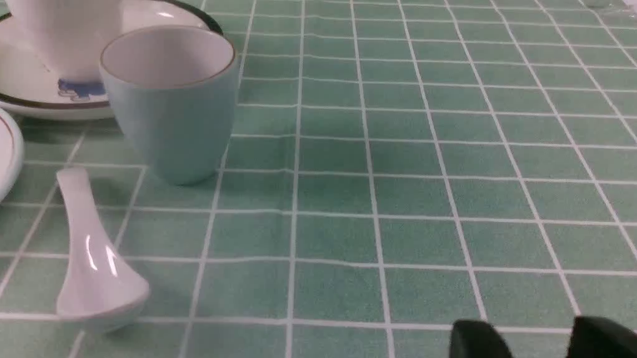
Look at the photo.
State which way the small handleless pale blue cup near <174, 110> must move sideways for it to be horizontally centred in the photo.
right
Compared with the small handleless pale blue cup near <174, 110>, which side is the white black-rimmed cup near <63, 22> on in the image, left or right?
left
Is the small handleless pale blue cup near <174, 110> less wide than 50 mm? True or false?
False
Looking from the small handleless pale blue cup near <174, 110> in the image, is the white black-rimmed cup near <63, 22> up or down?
up
